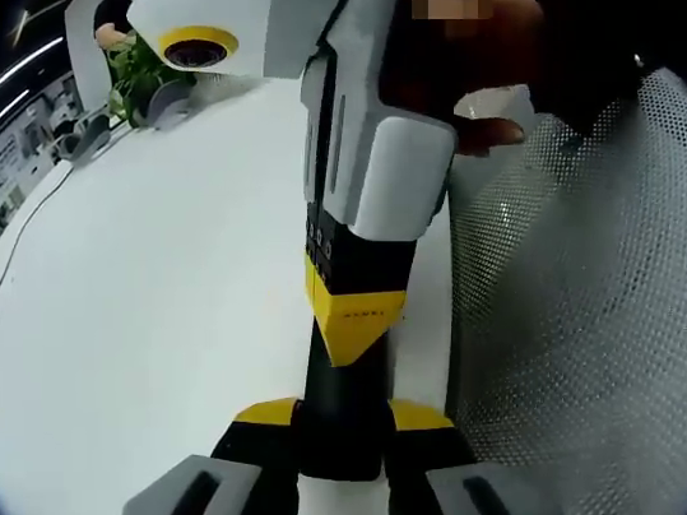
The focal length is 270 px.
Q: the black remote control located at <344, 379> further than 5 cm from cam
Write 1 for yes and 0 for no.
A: 1
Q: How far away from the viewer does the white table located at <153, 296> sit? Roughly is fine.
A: Roughly 17 cm.
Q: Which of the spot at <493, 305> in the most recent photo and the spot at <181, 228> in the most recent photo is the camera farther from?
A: The spot at <181, 228> in the most recent photo.
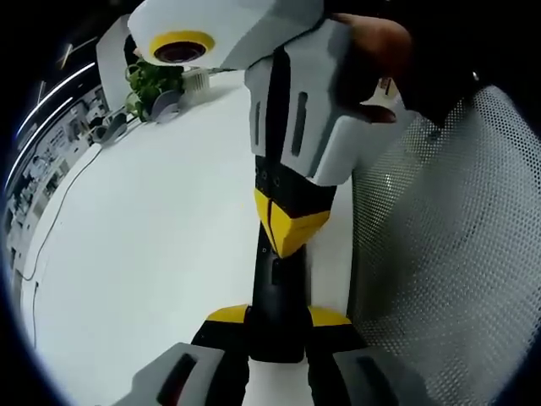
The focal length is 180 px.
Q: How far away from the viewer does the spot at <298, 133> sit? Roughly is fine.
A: Roughly 7 cm.
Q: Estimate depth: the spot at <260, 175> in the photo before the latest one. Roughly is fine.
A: Roughly 25 cm.
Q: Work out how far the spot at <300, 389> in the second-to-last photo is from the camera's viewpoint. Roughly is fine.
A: Roughly 13 cm.
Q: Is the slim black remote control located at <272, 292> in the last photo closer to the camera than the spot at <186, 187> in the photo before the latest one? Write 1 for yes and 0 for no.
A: 1
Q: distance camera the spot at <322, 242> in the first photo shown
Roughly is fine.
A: Roughly 8 cm.
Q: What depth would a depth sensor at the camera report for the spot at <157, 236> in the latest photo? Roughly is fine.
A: Roughly 17 cm.
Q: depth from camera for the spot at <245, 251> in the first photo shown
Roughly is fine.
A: Roughly 19 cm.
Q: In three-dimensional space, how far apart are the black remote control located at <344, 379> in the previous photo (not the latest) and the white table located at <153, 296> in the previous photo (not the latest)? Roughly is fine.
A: Roughly 16 cm.
